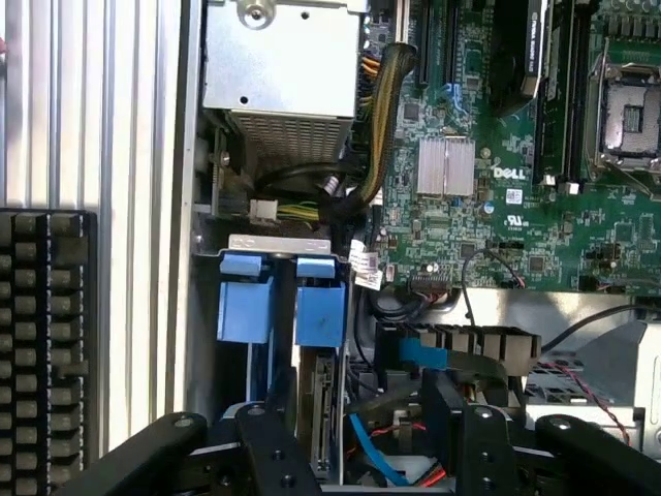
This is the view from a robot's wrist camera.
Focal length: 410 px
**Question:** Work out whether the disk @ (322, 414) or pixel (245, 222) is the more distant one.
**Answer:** Pixel (245, 222) is the farther one.

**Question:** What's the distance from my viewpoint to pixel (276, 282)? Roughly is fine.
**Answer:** It's about 20 cm away.

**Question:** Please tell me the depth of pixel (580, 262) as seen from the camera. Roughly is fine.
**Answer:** I'd estimate 33 cm.

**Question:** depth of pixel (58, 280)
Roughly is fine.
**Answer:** Maybe 29 cm.

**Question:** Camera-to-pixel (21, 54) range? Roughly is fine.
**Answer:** Its depth is about 32 cm.

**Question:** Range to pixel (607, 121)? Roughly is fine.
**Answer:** About 33 cm from the camera.

